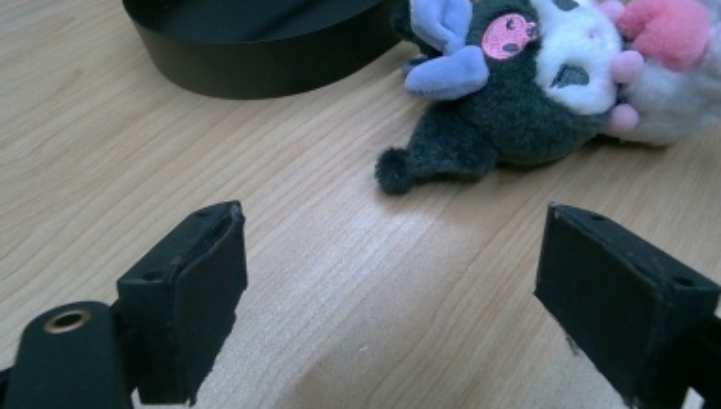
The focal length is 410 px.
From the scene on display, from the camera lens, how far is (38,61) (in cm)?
23.2

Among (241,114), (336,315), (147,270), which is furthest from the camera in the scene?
(241,114)

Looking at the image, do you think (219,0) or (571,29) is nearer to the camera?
(571,29)

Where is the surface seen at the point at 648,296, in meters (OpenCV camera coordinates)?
(0.045, 0.014, 0.064)

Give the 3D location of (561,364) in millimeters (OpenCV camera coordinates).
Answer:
(59, 47, 120)

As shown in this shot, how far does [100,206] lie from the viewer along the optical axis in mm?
165

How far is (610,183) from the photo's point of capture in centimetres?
15.9

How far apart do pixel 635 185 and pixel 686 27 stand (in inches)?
2.20

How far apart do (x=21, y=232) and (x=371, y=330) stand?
0.478 feet

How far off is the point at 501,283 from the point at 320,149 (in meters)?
0.091

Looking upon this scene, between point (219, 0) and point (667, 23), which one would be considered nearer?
point (667, 23)

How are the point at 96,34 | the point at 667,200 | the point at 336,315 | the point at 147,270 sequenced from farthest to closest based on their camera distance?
the point at 96,34, the point at 667,200, the point at 336,315, the point at 147,270

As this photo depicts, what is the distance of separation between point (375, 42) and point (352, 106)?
4.0 cm

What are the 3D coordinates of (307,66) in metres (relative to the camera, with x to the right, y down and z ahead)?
(-0.025, -0.065, 0.193)

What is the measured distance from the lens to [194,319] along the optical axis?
72 mm

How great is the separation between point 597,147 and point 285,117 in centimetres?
13.7

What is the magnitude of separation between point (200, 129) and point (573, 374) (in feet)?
0.579

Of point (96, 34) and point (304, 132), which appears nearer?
point (304, 132)

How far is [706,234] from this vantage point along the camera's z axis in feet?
0.471

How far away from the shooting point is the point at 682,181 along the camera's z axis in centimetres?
15.8

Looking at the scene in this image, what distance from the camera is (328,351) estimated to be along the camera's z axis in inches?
4.97

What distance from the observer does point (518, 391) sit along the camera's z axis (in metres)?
0.117

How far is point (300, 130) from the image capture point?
0.608ft
